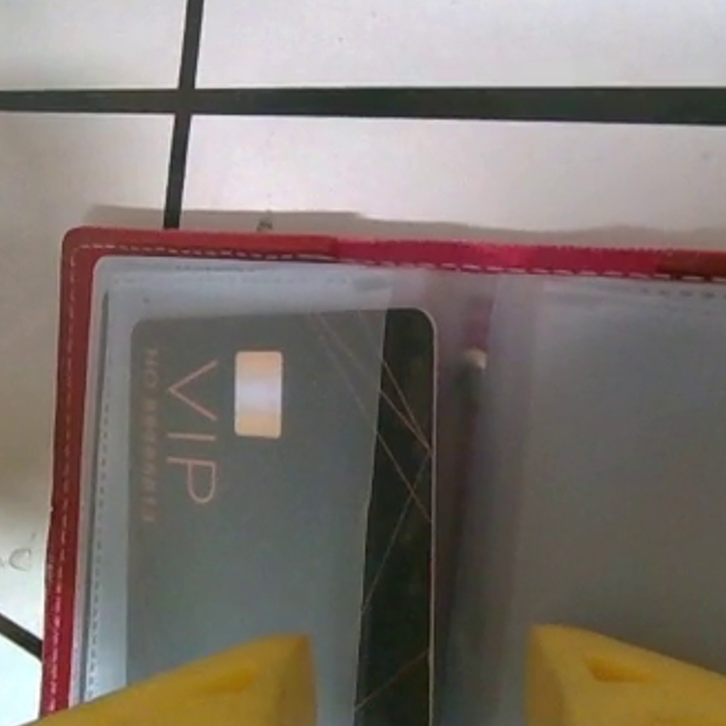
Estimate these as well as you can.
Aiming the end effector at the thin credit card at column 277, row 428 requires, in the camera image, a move up.
